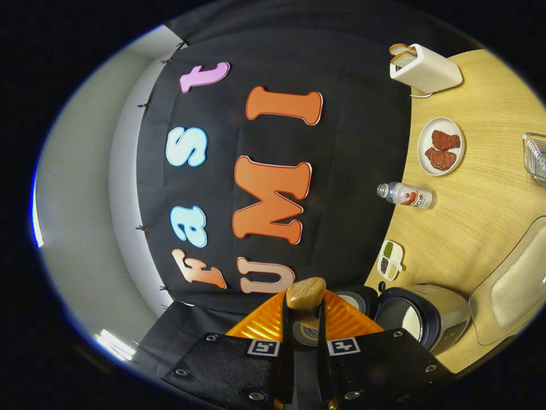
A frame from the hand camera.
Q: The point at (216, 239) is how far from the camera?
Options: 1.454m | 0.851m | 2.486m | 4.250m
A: 0.851m
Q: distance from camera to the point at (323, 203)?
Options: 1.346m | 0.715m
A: 0.715m
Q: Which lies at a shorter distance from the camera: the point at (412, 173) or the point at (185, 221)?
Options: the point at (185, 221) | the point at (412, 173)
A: the point at (412, 173)
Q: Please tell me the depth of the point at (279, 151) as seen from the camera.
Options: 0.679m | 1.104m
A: 0.679m
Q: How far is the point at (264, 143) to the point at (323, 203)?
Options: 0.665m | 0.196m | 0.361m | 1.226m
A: 0.361m
